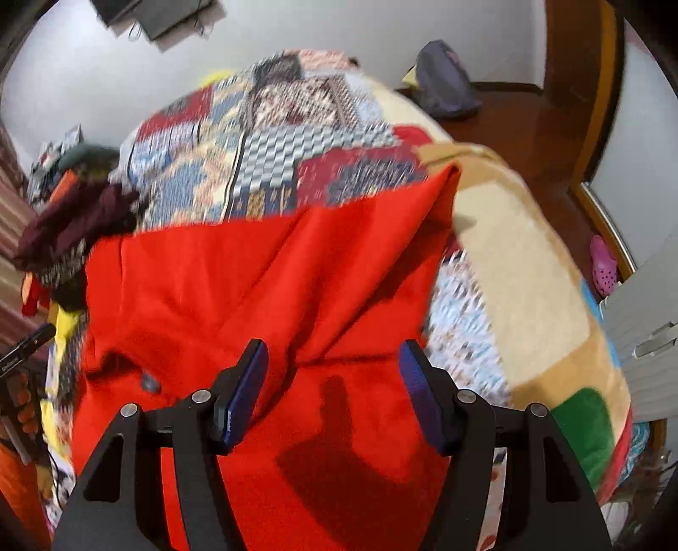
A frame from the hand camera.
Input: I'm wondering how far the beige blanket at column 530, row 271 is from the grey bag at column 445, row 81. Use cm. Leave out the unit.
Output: 130.6
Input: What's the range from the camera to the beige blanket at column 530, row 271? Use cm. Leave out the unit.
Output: 17.1
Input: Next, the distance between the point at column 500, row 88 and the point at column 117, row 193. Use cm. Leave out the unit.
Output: 204.1
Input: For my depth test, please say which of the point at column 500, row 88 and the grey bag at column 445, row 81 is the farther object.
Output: point at column 500, row 88
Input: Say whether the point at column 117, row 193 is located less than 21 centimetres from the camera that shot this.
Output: No
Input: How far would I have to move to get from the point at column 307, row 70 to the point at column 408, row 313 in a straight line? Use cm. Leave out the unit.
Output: 61.2
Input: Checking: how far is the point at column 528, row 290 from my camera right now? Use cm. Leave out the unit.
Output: 16.3
